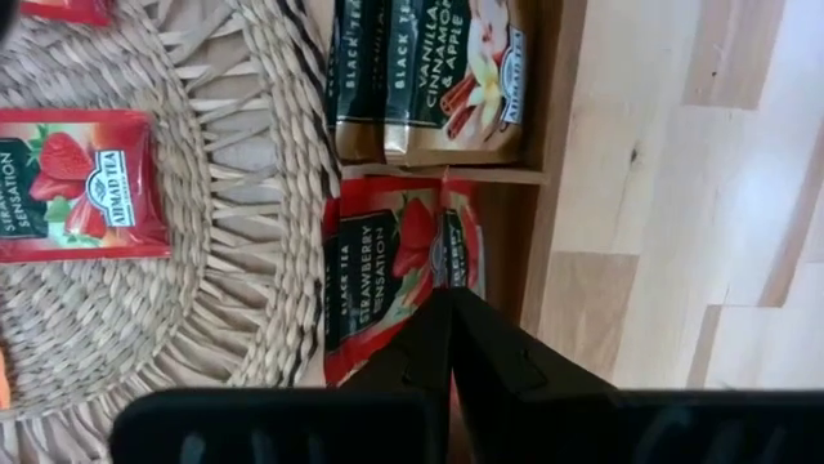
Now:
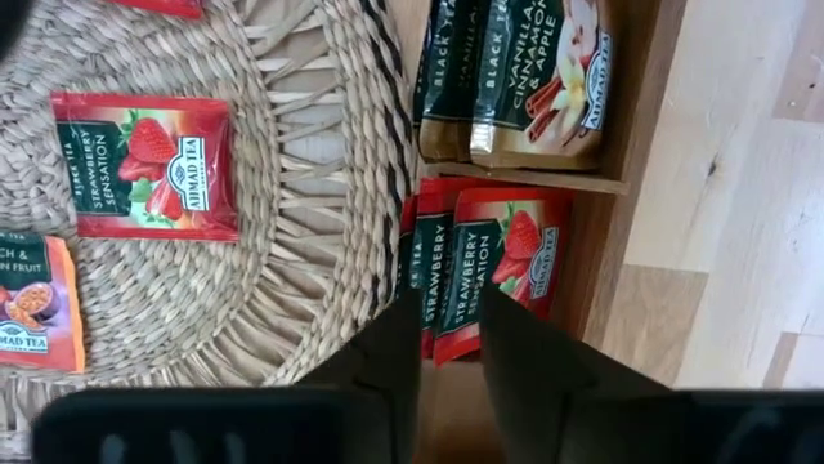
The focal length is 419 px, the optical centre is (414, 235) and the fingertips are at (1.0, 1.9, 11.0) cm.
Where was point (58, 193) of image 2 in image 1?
out of view
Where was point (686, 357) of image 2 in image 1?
[624, 337]
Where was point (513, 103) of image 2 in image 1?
[426, 102]
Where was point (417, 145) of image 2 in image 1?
[334, 147]
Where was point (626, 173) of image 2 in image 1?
[546, 164]
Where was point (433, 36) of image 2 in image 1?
[341, 38]
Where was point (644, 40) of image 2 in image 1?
[553, 35]
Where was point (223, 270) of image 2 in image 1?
[158, 286]
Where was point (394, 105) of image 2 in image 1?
[321, 108]
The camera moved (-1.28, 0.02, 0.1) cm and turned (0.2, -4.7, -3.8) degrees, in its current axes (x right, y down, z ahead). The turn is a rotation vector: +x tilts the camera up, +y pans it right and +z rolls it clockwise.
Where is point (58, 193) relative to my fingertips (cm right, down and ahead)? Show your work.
In image 1: out of view, so can't triangulate
Depth by eye ≈ 20.0 cm
Right of the camera ≈ -17.3 cm
Down from the camera ≈ -2.1 cm
From the fingertips = (right, down, depth) − fingertips = (-17.3, -2.1, 20.0) − (1.0, 1.9, 11.0) = (-18.3, -4.0, 9.0) cm
Would the fingertips close on that exact spot? no
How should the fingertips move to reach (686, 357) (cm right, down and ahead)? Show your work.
In image 1: (624, 337)
Lens distortion: small, but the shift is too small to rely on once the turn is undone
Depth by eye ≈ 21.2 cm
Right of the camera ≈ 14.0 cm
Down from the camera ≈ 6.3 cm
From the fingertips = (right, down, depth) − fingertips = (14.0, 6.3, 21.2) − (1.0, 1.9, 11.0) = (13.0, 4.4, 10.2) cm
Would the fingertips close on that exact spot? no
